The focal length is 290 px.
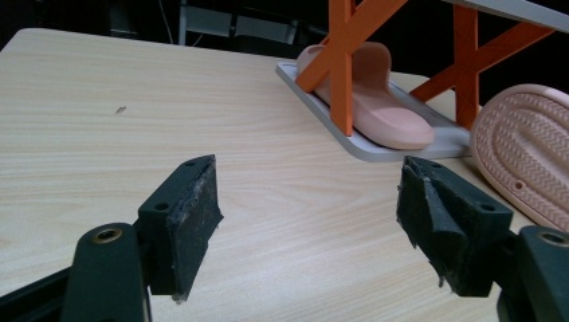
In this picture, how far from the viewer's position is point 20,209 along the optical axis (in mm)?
170

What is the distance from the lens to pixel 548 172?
284 mm

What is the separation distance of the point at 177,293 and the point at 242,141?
220mm

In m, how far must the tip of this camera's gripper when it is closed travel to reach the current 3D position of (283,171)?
0.150

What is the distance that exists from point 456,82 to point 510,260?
0.456 metres

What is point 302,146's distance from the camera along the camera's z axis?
0.304m

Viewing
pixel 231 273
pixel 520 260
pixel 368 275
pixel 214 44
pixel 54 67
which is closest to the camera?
pixel 520 260

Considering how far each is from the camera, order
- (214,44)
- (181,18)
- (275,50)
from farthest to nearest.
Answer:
1. (214,44)
2. (181,18)
3. (275,50)

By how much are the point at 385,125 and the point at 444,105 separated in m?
0.331

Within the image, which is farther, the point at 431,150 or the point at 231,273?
the point at 431,150

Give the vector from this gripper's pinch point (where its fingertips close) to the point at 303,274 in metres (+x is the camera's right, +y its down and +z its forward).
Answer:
(0.002, 0.063, 0.067)

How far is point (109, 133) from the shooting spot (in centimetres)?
24.7

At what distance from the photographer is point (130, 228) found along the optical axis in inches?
2.70

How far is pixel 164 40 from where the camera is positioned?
198.1 centimetres

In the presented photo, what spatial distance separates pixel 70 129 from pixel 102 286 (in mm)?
242

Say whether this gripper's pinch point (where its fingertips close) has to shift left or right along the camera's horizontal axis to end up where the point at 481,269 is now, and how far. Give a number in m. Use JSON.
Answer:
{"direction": "right", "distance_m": 0.038}

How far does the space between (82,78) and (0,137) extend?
4.75 inches

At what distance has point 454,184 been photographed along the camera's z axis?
0.081 meters

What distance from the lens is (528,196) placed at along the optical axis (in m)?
0.298

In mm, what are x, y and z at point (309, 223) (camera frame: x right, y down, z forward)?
(19, 47, 218)

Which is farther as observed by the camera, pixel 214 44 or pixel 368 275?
pixel 214 44

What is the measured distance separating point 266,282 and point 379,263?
83 mm

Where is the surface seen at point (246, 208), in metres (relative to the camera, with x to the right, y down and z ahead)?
(-0.028, 0.035, 0.214)

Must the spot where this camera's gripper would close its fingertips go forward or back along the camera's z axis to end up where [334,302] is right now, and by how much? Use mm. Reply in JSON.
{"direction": "forward", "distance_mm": 57}

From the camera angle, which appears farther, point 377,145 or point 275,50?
point 275,50

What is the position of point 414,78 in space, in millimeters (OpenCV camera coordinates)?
(306, -195, 685)

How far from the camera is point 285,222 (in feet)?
0.699
